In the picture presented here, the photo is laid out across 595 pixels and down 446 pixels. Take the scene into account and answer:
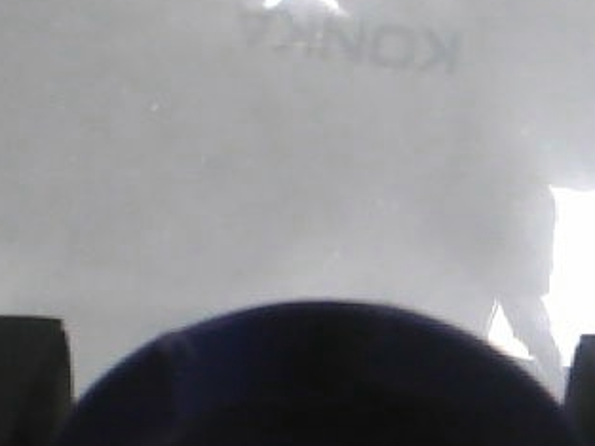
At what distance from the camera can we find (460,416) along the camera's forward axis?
0.098 meters

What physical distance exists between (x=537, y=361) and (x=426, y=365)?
0.221 feet

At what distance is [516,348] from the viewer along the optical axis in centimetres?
15.7

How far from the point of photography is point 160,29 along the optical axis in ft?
0.451

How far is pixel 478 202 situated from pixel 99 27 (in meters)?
0.064

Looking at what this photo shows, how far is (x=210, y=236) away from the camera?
0.150 m

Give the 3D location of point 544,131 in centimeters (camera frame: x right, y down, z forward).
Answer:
(3.8, -1.4, 14.3)

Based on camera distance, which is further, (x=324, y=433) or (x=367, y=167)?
(x=367, y=167)

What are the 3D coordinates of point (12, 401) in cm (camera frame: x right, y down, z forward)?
(-2.7, 1.7, 9.2)

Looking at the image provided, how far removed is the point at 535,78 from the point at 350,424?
0.218 feet

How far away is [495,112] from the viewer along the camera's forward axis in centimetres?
14.2

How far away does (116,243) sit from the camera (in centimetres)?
15.0

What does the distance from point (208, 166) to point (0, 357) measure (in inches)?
2.17

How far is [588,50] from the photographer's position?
139mm

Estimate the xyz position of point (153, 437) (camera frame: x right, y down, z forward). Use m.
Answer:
(-0.014, 0.022, 0.096)

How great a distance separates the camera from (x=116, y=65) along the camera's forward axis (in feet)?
0.458

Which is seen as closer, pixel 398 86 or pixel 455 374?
pixel 455 374

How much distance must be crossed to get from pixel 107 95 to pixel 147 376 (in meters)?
0.061

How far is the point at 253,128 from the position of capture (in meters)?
0.143

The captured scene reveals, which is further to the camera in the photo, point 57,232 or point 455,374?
point 57,232

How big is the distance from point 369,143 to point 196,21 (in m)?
0.032
